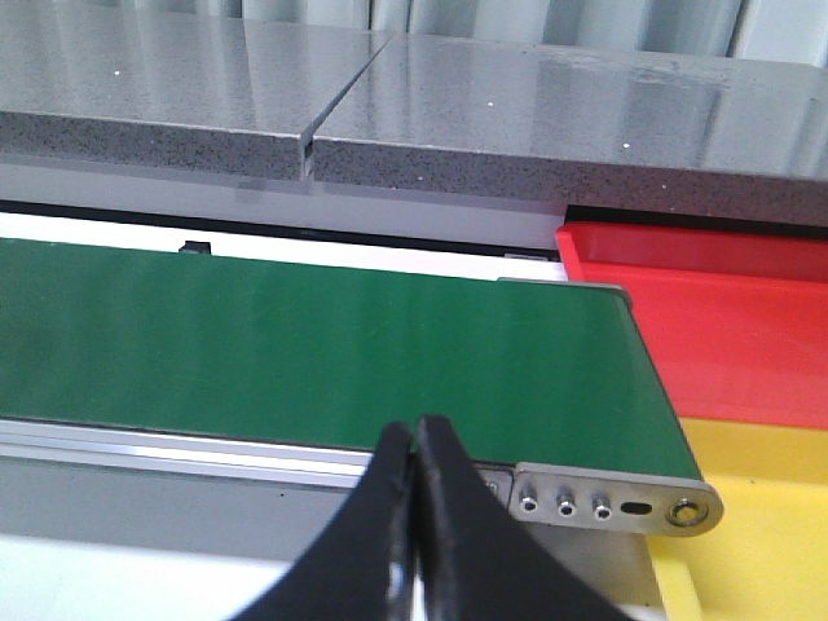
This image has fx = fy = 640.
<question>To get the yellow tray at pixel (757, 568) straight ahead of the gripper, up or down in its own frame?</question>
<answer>down</answer>
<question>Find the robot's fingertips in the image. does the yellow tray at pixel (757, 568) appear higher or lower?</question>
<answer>lower</answer>
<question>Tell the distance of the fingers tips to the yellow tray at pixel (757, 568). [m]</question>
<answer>0.256 m</answer>
